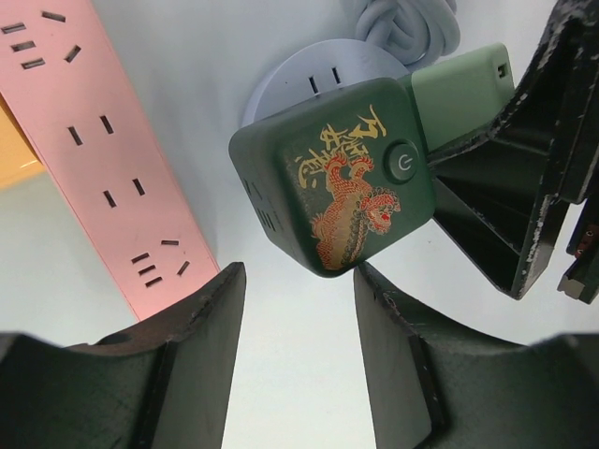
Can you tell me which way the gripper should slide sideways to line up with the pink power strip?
left
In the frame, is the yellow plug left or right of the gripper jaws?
left
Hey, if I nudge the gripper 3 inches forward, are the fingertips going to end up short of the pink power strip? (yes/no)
no
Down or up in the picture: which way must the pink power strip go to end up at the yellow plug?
down
